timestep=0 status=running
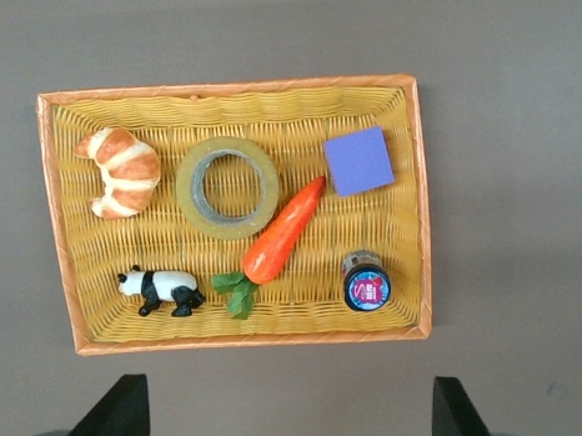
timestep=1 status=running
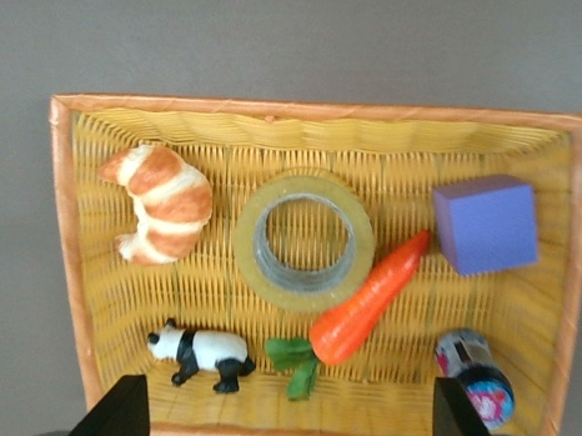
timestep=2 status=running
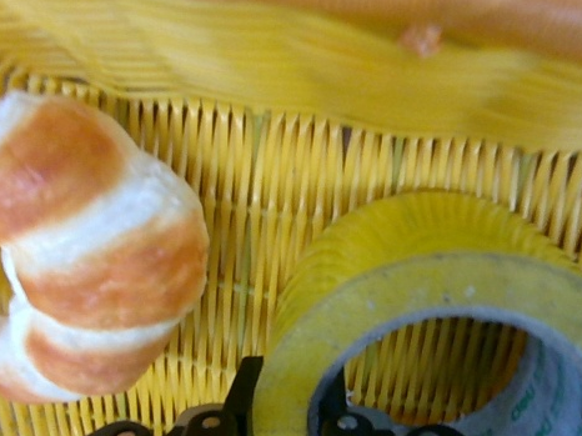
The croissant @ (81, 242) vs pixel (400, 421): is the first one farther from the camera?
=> No.
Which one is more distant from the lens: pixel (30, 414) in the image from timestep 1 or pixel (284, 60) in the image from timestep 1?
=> My answer is pixel (30, 414) in the image from timestep 1.
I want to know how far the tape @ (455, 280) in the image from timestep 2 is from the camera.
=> 0.110 metres from the camera.
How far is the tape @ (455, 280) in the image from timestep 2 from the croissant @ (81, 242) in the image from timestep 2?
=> Just about 0.094 metres.
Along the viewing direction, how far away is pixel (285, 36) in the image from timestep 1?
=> Pixel (285, 36) in the image from timestep 1 sits about 0.398 metres away.
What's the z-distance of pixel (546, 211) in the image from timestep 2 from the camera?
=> Roughly 0.156 metres from the viewpoint.
